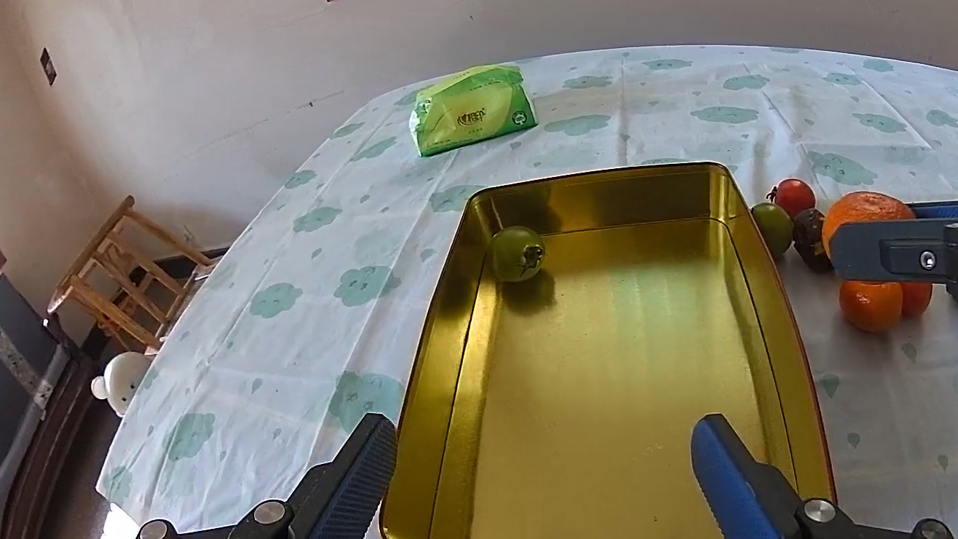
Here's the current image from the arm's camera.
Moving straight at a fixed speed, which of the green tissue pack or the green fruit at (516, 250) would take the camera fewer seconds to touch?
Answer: The green fruit.
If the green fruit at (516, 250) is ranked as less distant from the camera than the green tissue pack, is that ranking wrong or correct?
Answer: Correct.
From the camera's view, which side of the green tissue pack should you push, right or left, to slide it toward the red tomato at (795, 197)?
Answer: Left.
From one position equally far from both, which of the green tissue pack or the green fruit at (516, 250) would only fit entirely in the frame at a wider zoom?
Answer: The green tissue pack.
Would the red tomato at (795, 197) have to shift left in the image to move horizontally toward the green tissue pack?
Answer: Yes.
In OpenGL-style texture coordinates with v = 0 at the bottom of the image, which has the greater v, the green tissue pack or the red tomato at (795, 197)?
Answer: The green tissue pack.
